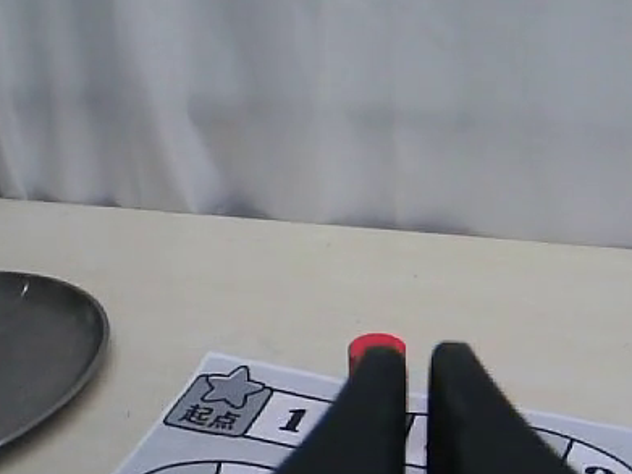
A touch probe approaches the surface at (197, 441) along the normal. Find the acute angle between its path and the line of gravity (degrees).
around 0 deg
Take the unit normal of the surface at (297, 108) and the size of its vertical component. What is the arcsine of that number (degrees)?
around 0 deg
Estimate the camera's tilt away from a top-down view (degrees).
around 66 deg
